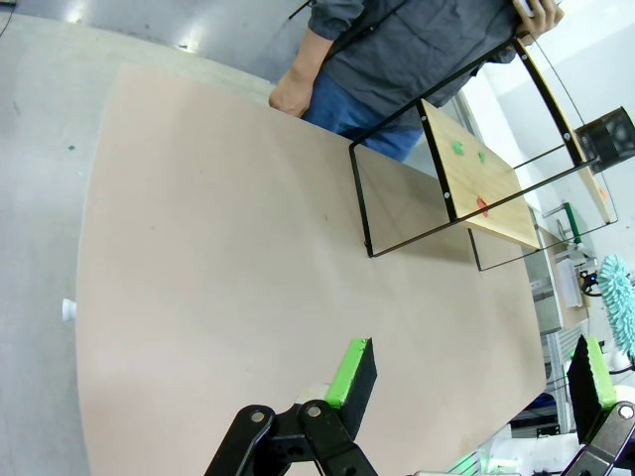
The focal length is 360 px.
How much distance separates the camera from point (214, 416)?
Somewhere near 33.1 centimetres.
How much distance separates the camera from point (168, 404)?
Somewhere near 29.8 centimetres.
How much distance separates the camera from point (197, 376)?
Somewhere near 33.6 centimetres.
How much distance separates the camera from point (561, 442)?
Somewhere near 72.0 centimetres.
How much distance separates the camera from point (312, 340)?
Somewhere near 48.4 centimetres.
